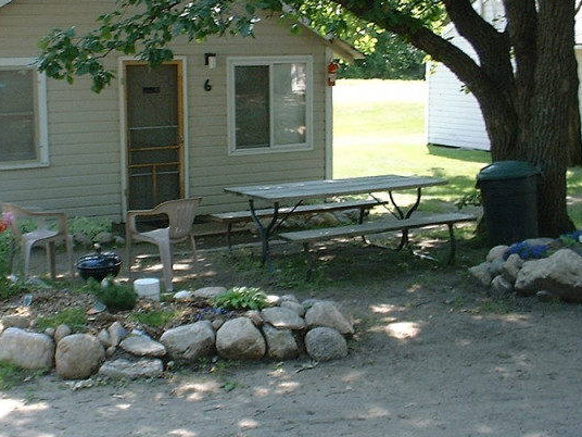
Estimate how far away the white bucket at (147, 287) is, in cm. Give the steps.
Edges: (133, 288), (160, 288)
Actual span ≈ 22.6 cm
Span in pixels = 160 − 133 = 27 px
Focal length ≈ 980 px
Distance from the camera = focal length × actual span / span in pixels = 980 × 22.6 / 27 = 820.3 cm
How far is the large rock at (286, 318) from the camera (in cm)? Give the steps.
Edges: (261, 315), (304, 320)
Actual span ≈ 32.9 cm
Span in pixels = √((304 − 261)² + (320 − 315)²) = 43 px
Distance from the camera = focal length × actual span / span in pixels = 980 × 32.9 / 43 = 749.8 cm
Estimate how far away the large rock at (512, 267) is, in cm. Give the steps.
Edges: (517, 254), (506, 277)
Actual span ≈ 23.5 cm
Span in pixels = √((517 − 506)² + (277 − 254)²) = 25 px
Distance from the camera = focal length × actual span / span in pixels = 980 × 23.5 / 25 = 921.2 cm
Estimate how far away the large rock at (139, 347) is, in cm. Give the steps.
Edges: (119, 344), (165, 348)
Actual span ≈ 34.3 cm
Span in pixels = √((165 − 119)² + (348 − 344)²) = 46 px
Distance from the camera = focal length × actual span / span in pixels = 980 × 34.3 / 46 = 730.7 cm
